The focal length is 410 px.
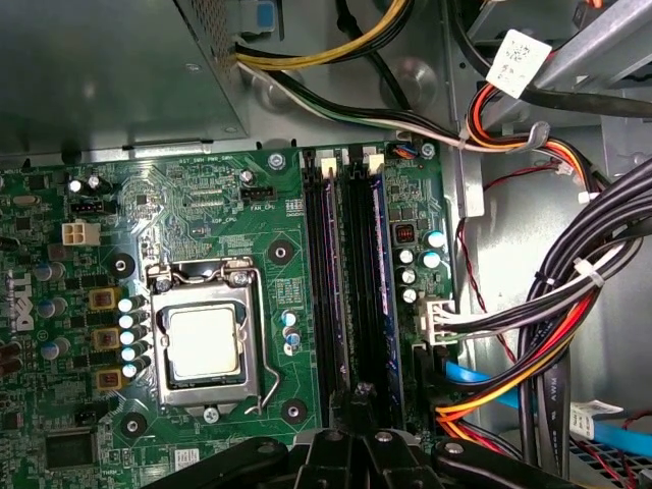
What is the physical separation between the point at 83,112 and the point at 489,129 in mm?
167

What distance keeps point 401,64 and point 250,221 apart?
113mm

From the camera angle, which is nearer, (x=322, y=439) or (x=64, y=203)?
(x=322, y=439)

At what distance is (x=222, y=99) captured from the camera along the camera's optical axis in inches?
5.98

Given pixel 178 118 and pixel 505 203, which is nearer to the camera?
pixel 178 118

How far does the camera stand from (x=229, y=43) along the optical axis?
16.7 centimetres

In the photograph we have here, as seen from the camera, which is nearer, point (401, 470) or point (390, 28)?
point (401, 470)

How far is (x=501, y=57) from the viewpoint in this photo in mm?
125

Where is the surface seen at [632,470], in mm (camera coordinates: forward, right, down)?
(150, 115, 83)

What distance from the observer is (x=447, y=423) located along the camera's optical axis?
0.16 m

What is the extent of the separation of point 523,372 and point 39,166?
22.7cm

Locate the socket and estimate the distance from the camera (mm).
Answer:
[205,341], 184 mm

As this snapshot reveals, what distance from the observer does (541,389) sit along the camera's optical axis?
144 mm

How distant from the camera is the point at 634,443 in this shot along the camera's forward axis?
15.5cm

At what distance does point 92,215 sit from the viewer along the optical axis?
0.19 meters

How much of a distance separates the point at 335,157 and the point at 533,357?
4.69 inches

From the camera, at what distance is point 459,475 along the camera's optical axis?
9.1 centimetres

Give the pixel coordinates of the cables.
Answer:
(568,334)

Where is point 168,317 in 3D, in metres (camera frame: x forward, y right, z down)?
(0.185, -0.072, 0.031)
